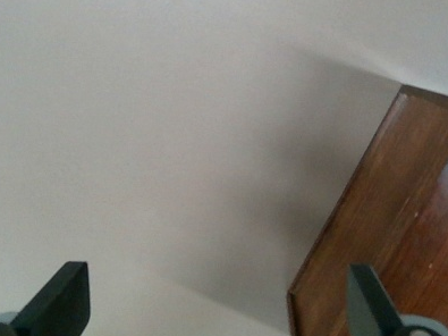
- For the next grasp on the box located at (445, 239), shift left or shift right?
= right
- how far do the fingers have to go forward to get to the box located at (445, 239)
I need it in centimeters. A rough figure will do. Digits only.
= 24
